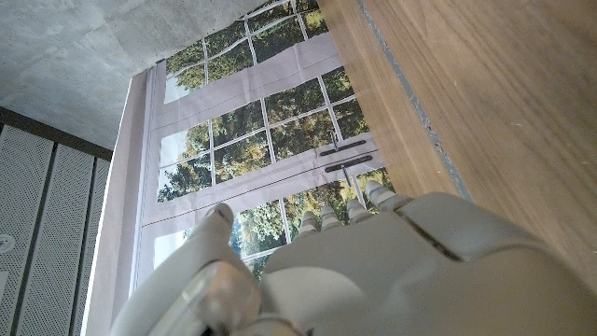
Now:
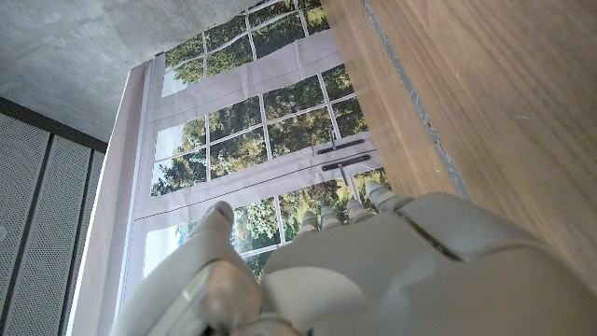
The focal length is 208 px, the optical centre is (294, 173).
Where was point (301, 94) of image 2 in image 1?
[302, 97]
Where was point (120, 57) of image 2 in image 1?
[122, 65]
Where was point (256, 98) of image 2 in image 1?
[257, 102]
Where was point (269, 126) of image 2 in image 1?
[271, 130]
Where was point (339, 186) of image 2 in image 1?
[342, 187]
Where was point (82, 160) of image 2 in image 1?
[86, 167]
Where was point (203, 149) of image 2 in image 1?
[207, 154]
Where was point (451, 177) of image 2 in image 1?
[452, 178]
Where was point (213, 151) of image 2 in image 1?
[217, 156]
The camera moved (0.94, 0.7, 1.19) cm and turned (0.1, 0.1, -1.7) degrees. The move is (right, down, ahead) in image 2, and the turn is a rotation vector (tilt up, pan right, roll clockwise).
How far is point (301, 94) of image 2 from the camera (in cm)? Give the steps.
Same point in image 1: (302, 97)
Lens distortion: small, but non-square pixels can throw off triangulation
Depth by eye: about 66.0 cm
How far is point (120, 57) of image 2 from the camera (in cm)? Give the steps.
Same point in image 1: (122, 65)
Lens distortion: small, but non-square pixels can throw off triangulation
Depth by eye: about 97.0 cm
